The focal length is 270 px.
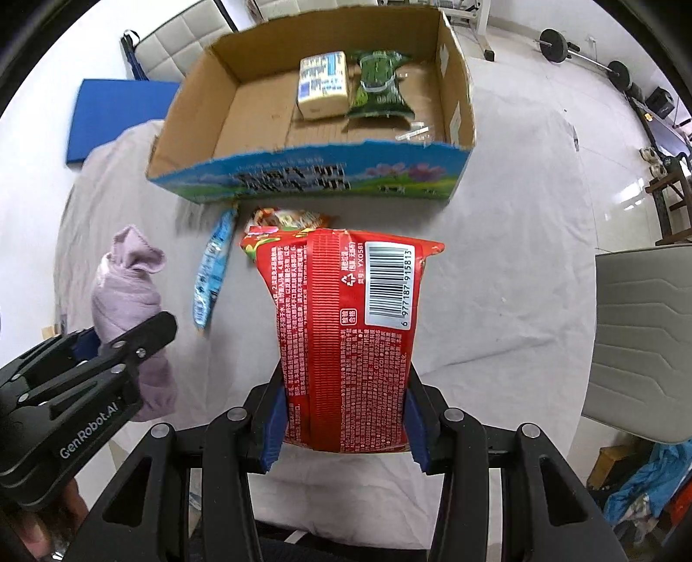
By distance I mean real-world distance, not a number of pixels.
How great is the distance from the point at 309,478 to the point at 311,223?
0.260 meters

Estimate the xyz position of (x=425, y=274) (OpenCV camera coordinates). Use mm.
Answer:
(74, -6, 242)

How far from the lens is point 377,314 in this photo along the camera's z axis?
8.9cm

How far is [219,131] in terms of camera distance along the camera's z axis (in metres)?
0.307

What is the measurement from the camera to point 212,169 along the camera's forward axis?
0.206 metres

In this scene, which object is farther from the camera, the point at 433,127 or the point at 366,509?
the point at 433,127

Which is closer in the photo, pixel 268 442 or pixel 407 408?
pixel 268 442

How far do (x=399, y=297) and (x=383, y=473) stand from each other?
21.6 centimetres

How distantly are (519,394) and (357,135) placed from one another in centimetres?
32.2

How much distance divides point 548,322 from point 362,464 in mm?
227

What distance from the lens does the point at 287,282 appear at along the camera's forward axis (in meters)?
0.089

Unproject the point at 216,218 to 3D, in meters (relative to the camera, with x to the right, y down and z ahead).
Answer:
(-0.158, -0.077, 0.294)

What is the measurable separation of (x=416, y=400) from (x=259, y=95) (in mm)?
412

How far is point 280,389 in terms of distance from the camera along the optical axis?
88mm

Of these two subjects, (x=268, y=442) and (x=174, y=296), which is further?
(x=174, y=296)

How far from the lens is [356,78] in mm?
263

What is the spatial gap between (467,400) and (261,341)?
21.1 centimetres

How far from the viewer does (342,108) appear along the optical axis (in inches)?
10.60

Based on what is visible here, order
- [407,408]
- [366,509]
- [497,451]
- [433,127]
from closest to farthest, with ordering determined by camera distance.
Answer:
[497,451], [407,408], [366,509], [433,127]

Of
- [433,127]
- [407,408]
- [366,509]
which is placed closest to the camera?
[407,408]

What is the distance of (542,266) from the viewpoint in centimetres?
21.4

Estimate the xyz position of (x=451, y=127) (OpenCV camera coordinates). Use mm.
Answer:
(100, -149, 212)

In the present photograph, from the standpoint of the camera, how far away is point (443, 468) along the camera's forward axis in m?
0.058
